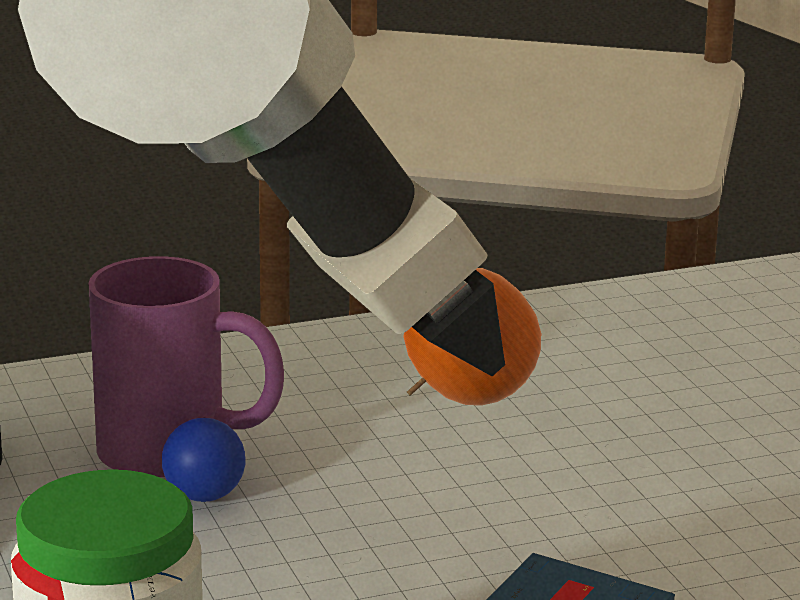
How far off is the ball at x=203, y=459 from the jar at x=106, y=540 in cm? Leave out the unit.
27.2
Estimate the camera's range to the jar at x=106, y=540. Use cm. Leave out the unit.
83.0
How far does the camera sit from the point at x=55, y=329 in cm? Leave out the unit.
275.5
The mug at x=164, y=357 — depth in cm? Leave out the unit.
112.3
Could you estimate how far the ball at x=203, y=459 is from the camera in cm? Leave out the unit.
110.2
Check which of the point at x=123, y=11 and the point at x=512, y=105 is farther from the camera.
point at x=512, y=105
